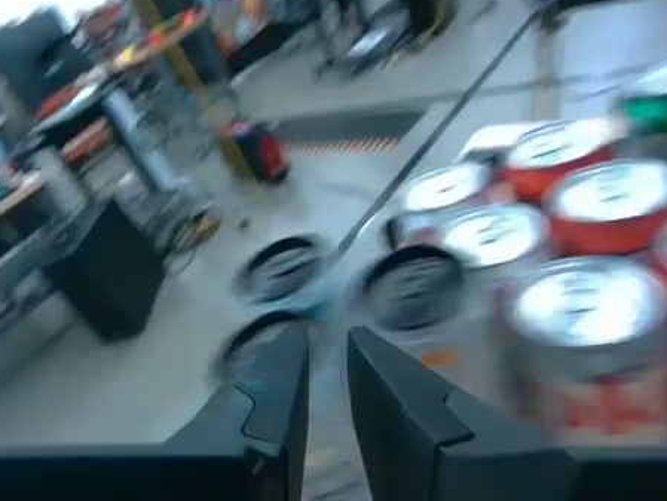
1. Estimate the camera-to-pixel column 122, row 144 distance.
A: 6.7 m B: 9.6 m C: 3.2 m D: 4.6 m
C
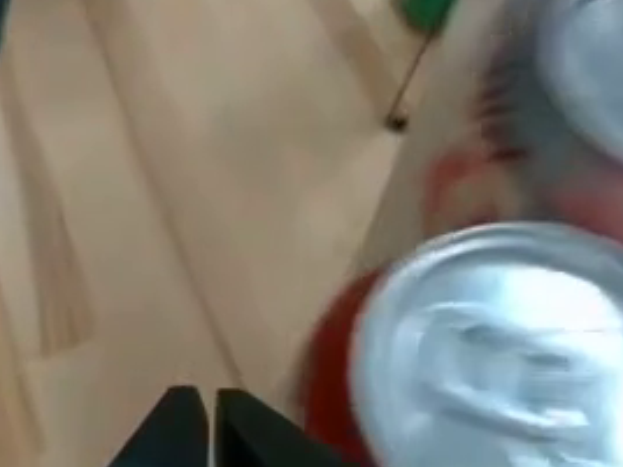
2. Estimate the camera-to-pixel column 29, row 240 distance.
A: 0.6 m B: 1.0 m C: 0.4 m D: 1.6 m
C
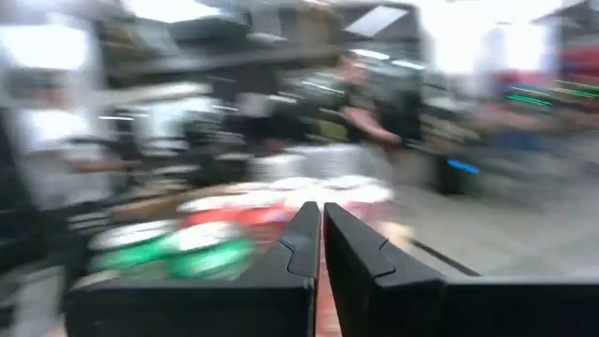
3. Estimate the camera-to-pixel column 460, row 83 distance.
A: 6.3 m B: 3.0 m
B
